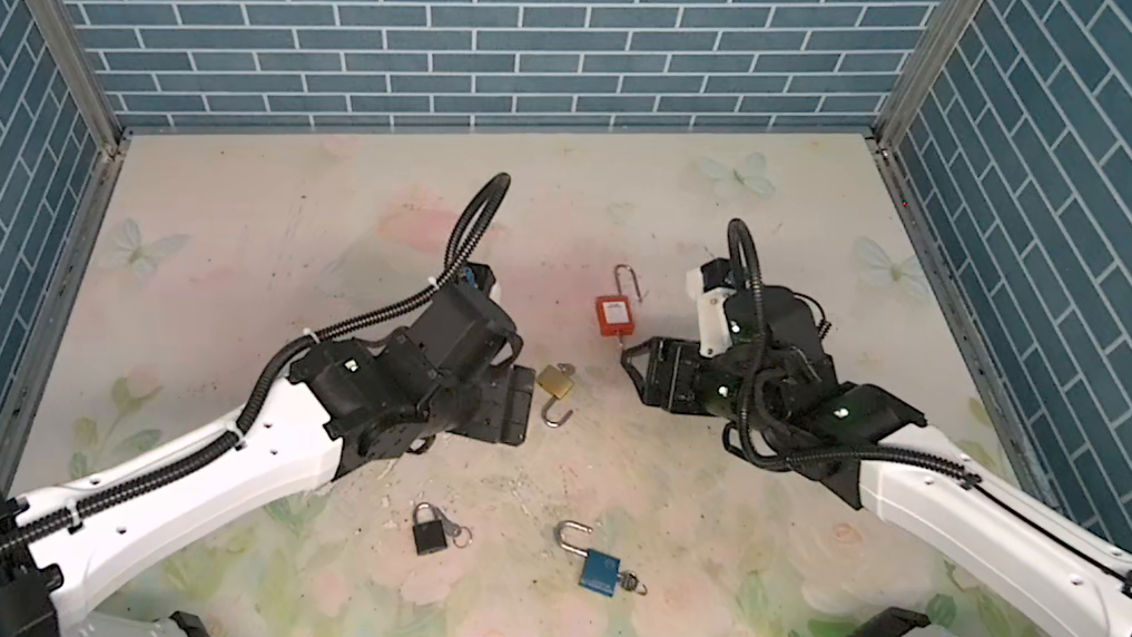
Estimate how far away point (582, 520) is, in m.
0.87
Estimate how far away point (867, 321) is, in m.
1.04
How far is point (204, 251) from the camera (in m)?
1.09
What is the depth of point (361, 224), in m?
1.13
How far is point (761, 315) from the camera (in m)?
0.63
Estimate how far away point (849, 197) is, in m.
1.18
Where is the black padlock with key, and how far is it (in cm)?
(432, 531), 85.5 cm
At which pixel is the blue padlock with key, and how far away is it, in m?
(603, 572), 0.829 m
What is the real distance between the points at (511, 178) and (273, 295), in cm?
52.0
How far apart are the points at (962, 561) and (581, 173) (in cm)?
74.0
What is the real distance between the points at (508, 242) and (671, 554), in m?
0.43
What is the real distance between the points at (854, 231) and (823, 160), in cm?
13.3
